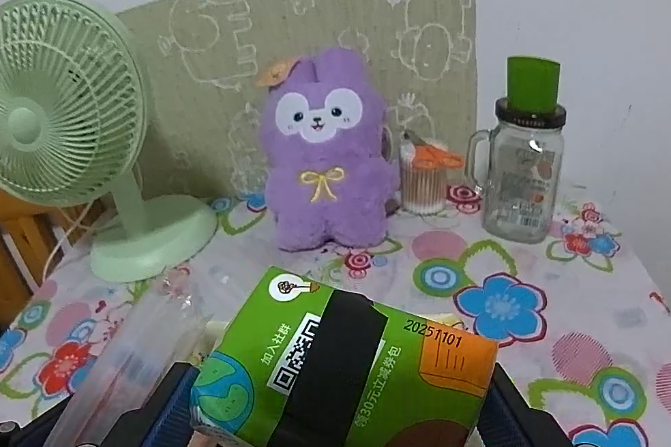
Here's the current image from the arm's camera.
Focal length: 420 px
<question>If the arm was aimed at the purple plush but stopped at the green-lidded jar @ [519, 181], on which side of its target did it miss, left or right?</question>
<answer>right</answer>
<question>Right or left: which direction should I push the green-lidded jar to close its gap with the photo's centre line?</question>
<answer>left</answer>
